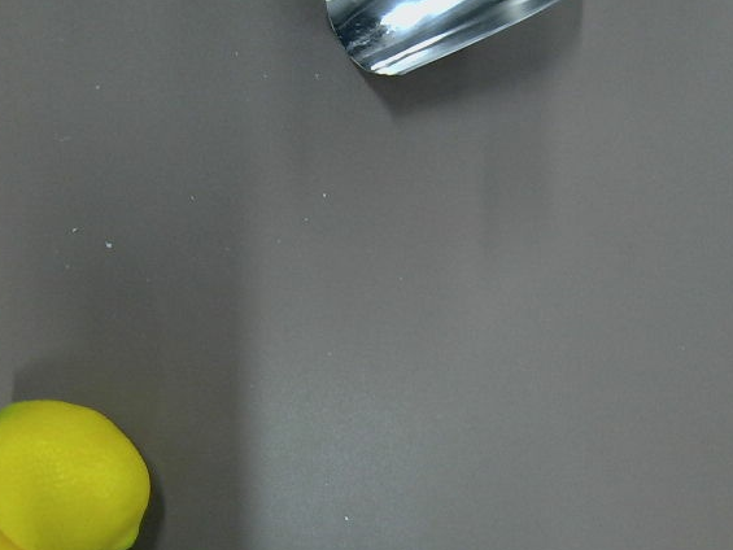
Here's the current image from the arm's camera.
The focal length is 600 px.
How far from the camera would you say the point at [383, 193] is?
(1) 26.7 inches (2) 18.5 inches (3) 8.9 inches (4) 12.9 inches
4
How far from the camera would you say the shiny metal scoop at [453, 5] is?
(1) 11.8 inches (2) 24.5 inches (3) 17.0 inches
1
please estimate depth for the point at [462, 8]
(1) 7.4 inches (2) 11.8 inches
2
